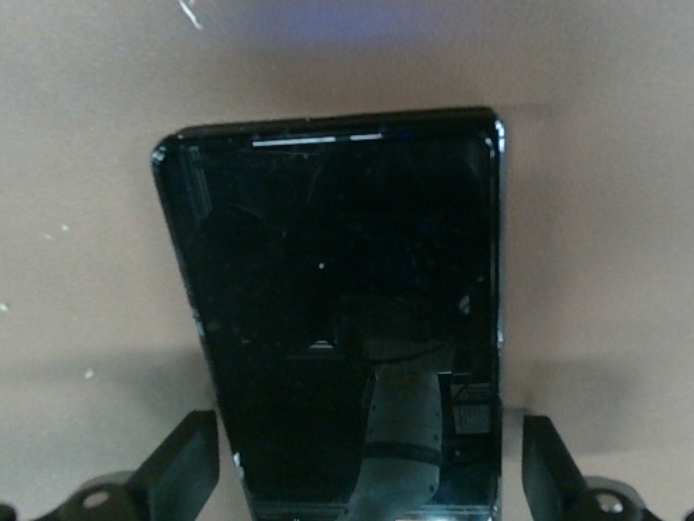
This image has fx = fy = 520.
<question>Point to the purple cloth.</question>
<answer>Can't see any purple cloth.</answer>
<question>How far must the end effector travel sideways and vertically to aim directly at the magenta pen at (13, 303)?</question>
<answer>No magenta pen in view.</answer>
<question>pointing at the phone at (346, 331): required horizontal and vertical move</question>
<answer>Left by 0.4 centimetres / up by 4.3 centimetres.</answer>
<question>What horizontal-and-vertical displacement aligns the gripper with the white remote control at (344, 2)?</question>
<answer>No white remote control in view.</answer>
